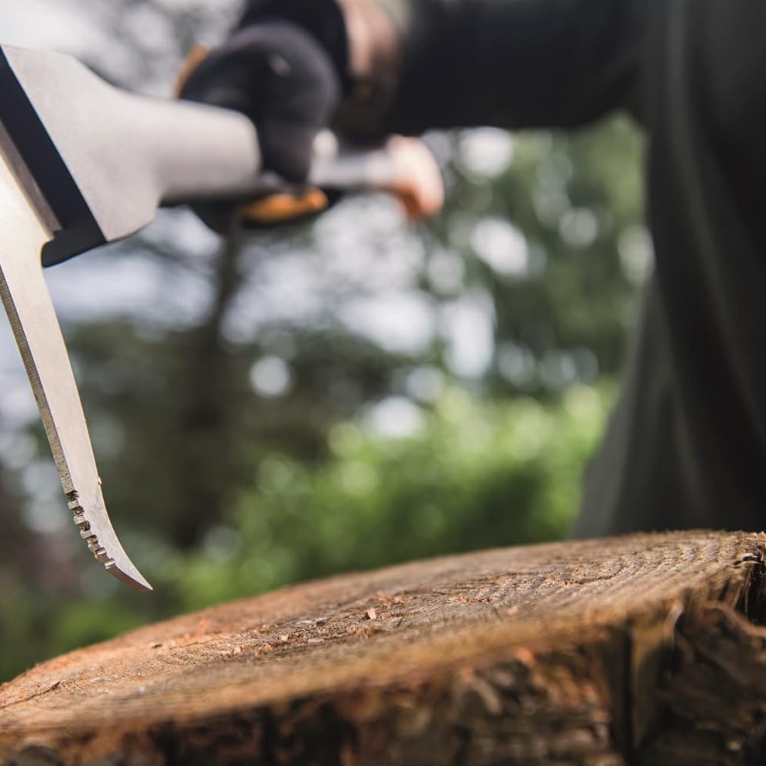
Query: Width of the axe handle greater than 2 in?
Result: No.
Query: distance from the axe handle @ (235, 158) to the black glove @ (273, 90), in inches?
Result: 2.0
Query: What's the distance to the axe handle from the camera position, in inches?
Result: 24.0
